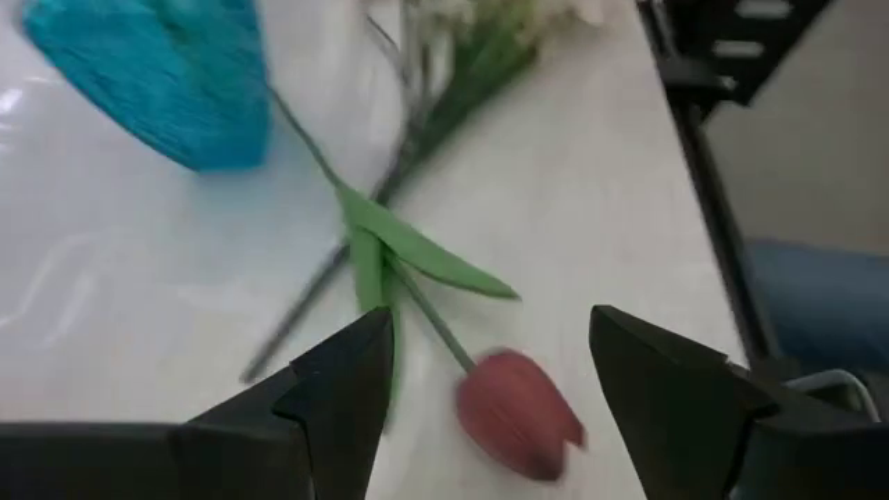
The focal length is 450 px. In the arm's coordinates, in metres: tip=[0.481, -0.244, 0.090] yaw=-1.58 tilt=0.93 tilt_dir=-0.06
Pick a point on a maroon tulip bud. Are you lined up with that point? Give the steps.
Maroon tulip bud: pixel (517, 414)
Spot straight below the gripper: (468, 391)
Offset right in the image ≈ 0.015 m
Offset up in the image ≈ -0.008 m
Image right, in the arm's axes = (cos(yaw), sin(yaw)) = (cos(-1.58), sin(-1.58)) = (-0.009, -1.000)
Image up, in the arm's axes = (-sin(yaw), cos(yaw)) = (1.000, -0.009)
Move = offset right * image right + offset up * image up = 0.015 * (-0.009, -1.000) + (-0.008) * (1.000, -0.009) = (-0.008, -0.015) m
Goal = tip + move = (0.481, -0.244) + (-0.008, -0.015) = (0.473, -0.259) m
Length of the move = sqrt((-0.008)^2 + (-0.015)^2) = 0.017 m
Lined up (within 0.02 m)? 0.017 < 0.02, so yes
